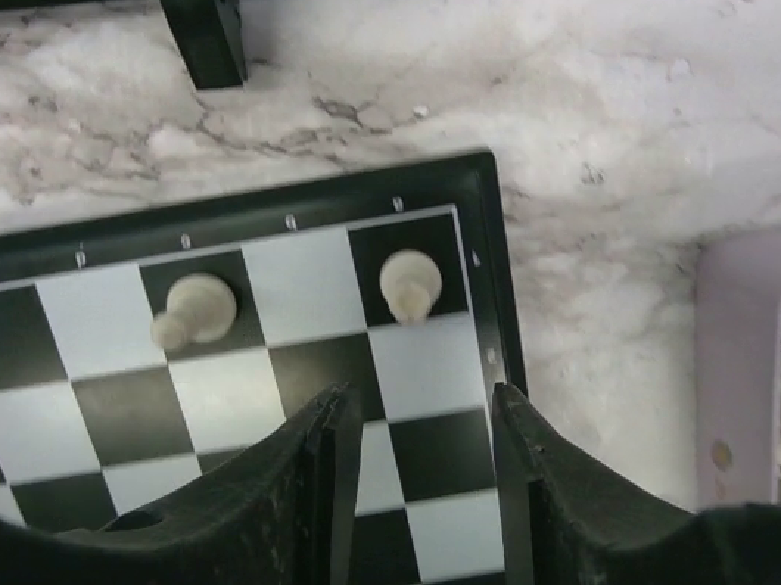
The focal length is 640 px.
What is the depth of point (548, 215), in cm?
20.6
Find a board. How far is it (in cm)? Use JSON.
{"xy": [12, 407], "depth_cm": 20.0}
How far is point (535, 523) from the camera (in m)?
0.079
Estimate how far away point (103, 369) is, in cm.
19.8
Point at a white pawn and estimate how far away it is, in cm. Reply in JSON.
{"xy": [410, 280], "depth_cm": 18.7}
